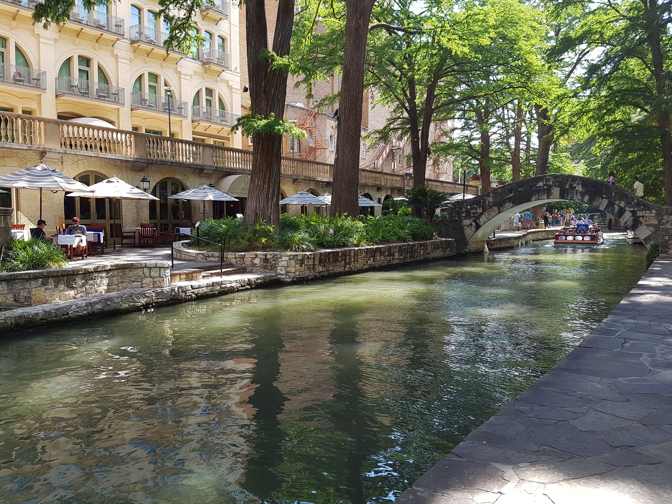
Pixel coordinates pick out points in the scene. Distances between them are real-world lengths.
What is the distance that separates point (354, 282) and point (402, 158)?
39720 millimetres

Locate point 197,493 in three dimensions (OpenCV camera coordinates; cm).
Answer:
(-106, 185, 403)

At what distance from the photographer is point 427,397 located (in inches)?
241

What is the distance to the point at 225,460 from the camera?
4590mm

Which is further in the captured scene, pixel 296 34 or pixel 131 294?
pixel 296 34

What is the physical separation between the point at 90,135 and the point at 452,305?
15.7m

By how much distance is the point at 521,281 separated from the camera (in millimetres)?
16557

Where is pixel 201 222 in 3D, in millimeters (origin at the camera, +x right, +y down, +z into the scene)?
(-5488, -1212, 21504)

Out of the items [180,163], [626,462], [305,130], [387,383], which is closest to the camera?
[626,462]

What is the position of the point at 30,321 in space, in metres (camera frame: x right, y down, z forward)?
(-5.36, 1.22, 9.25)

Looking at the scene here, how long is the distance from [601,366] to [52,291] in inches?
372

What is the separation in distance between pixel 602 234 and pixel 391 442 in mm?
40765

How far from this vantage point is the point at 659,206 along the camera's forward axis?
795 inches

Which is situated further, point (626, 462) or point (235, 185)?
point (235, 185)

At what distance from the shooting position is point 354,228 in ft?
61.2

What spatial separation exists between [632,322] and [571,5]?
77.1 ft

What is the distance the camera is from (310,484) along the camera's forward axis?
4.19 m

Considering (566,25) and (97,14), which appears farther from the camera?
(566,25)

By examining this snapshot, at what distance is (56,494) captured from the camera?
160 inches

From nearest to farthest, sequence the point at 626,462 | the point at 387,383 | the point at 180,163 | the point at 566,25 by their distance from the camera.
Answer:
the point at 626,462
the point at 387,383
the point at 180,163
the point at 566,25

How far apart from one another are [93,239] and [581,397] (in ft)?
52.0

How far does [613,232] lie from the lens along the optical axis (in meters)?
49.6

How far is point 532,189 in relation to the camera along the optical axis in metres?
23.9
